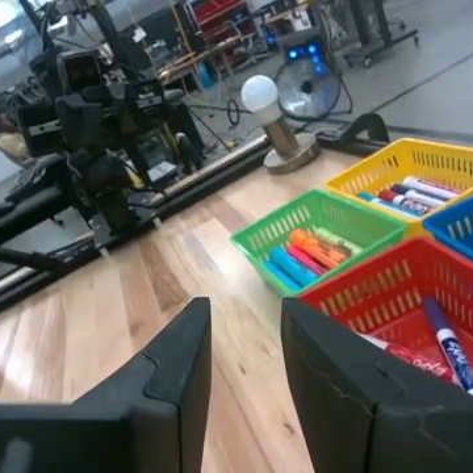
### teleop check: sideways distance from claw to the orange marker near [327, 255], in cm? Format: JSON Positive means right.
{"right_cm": 10.2}

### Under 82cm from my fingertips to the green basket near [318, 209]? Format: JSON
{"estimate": true}

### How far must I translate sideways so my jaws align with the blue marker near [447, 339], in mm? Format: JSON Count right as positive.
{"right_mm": 148}

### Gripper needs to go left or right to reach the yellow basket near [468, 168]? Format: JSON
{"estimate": "right"}

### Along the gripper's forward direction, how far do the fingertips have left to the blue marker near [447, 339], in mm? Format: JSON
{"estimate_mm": 142}

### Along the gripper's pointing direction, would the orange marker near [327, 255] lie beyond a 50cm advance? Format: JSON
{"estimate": false}

